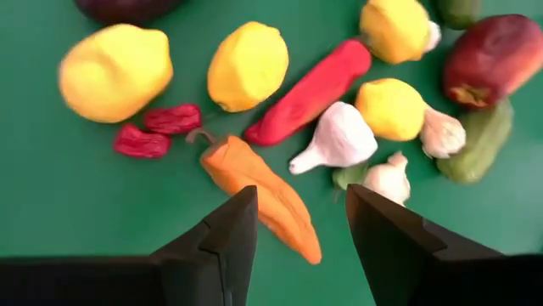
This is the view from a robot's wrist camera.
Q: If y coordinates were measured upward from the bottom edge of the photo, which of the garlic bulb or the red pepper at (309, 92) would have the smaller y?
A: The garlic bulb
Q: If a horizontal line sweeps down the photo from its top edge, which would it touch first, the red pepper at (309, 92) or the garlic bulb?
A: The red pepper
